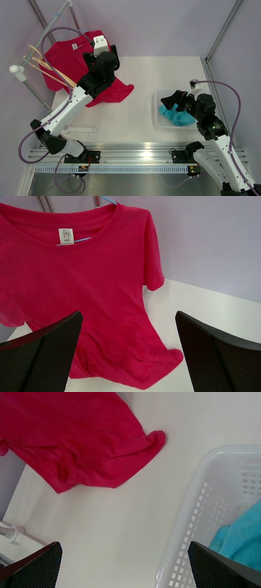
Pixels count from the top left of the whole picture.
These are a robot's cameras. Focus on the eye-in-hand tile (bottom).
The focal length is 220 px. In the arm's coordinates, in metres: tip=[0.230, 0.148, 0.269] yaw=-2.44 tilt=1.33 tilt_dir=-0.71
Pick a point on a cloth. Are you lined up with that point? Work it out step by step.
Cloth: pixel (260, 530)
Where the gripper would land, going straight down: (215, 583)
Offset right in the image ≈ 0.078 m
Offset up in the image ≈ 0.057 m
Image right, in the arm's axes = (cos(yaw), sin(yaw)) = (cos(-2.44), sin(-2.44)) = (-0.764, -0.645)
Image up, in the arm's axes = (-sin(yaw), cos(yaw)) = (0.645, -0.764)
Move = offset right × image right + offset up × image up = 0.078 × (-0.764, -0.645) + 0.057 × (0.645, -0.764) = (-0.023, -0.094) m
Goal = tip + move = (0.230, 0.148) + (-0.023, -0.094) = (0.207, 0.054) m
Distance to move = √((-0.023)² + (-0.094)²) = 0.097 m
Lined up (within 0.02 m)? 0.097 ≥ 0.02, so no
